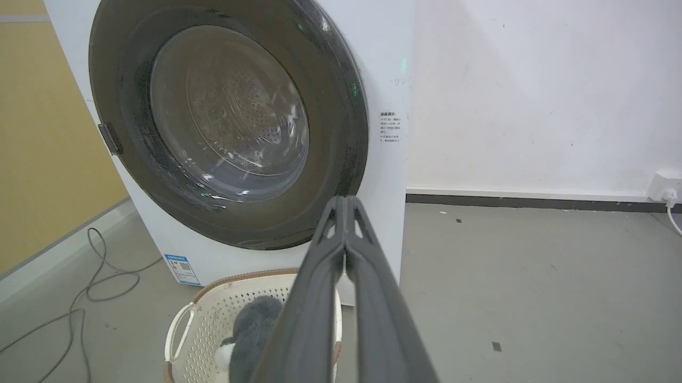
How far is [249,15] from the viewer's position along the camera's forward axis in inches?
13.40

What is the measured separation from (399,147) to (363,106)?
95 millimetres

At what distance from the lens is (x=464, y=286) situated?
0.691 metres

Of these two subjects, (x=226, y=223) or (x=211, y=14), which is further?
(x=226, y=223)

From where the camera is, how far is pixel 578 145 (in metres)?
0.818

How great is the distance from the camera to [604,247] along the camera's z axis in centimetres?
76.1

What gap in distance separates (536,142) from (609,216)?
39.3cm

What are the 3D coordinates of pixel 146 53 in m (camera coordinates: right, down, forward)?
(-0.310, -0.220, 0.406)

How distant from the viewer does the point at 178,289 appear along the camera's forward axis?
2.483 ft

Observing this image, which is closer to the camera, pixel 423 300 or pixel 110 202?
pixel 423 300

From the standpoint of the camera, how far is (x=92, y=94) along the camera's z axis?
1.426 feet

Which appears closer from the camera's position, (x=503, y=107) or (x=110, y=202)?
(x=503, y=107)

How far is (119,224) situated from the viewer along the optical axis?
107.9cm

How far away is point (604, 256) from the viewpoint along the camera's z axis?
730mm

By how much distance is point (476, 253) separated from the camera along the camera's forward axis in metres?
0.791

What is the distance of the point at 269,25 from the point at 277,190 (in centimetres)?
28.3

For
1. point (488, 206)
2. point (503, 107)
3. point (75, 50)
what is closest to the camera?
point (75, 50)

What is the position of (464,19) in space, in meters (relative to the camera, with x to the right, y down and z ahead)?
(0.346, -0.475, 0.709)

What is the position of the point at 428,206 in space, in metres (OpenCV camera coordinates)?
(0.350, 0.065, 1.024)

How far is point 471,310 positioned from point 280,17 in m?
0.720

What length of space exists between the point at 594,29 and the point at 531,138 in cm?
32.4

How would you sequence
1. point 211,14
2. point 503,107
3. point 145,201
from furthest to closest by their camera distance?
point 503,107 > point 145,201 > point 211,14

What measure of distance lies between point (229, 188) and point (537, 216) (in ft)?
3.297
